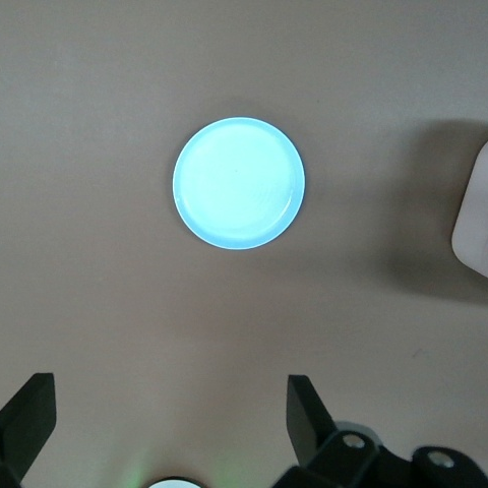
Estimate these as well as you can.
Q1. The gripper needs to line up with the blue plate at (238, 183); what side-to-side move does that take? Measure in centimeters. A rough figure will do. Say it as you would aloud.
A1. Right seven centimetres

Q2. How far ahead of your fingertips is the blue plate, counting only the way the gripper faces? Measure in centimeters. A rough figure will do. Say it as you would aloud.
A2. Forty-two centimetres

